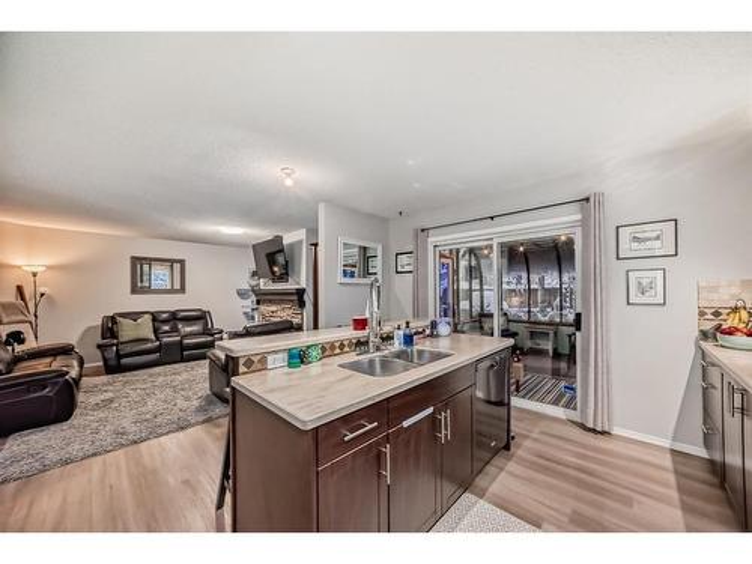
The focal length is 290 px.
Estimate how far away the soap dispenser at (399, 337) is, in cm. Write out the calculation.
Opposite edges: (399, 323), (398, 348)
Real size ≈ 19.2 cm
Size in the image = √((399 − 398)² + (348 − 323)²) = 25 px
Distance = focal length × real size ÷ size in the image = 290 × 19.2 ÷ 25 = 222.7 cm
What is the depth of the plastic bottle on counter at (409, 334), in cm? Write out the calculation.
Opposite edges: (408, 320), (408, 348)
Real size ≈ 21.0 cm
Size in the image = 348 − 320 = 28 px
Distance = focal length × real size ÷ size in the image = 290 × 21.0 ÷ 28 = 217.5 cm
